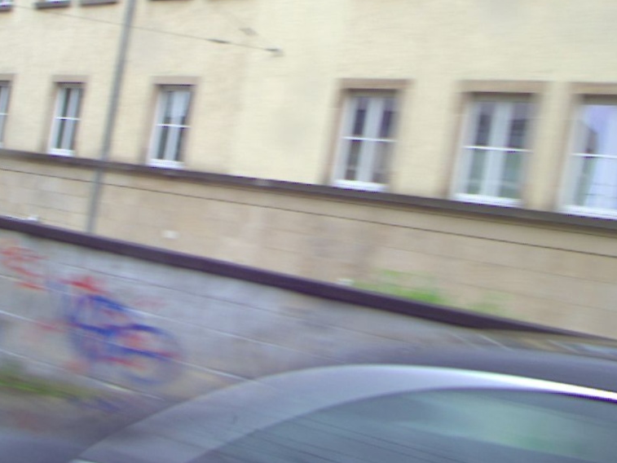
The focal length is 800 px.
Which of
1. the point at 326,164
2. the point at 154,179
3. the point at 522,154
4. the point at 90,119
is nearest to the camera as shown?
the point at 522,154

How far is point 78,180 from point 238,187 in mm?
5068

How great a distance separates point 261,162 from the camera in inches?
638

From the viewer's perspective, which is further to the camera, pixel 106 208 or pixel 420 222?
pixel 106 208

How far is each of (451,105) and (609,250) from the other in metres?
3.53

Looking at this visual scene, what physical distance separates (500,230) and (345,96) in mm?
3955

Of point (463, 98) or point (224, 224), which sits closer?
point (463, 98)

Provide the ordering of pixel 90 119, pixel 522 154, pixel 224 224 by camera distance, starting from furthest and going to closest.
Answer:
pixel 90 119
pixel 224 224
pixel 522 154

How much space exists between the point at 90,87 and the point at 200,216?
5034 mm

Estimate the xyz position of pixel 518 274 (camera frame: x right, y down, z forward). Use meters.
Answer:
(3.27, 0.65, 13.10)

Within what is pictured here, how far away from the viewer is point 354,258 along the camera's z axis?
1474 cm

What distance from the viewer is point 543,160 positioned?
1321cm

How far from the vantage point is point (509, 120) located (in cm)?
1389

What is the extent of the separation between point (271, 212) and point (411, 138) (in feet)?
10.3

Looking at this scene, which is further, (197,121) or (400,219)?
(197,121)

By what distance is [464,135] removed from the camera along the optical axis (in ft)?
46.1

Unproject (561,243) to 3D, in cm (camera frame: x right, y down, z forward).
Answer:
(384, 18, 1281)

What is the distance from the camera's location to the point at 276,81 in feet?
53.4

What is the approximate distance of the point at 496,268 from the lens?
13308mm

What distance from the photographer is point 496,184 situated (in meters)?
13.8

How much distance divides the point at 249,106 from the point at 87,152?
4.95 metres

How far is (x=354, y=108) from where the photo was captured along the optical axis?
1548 cm

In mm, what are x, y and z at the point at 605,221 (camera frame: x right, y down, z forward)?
(4302, -133, 12300)
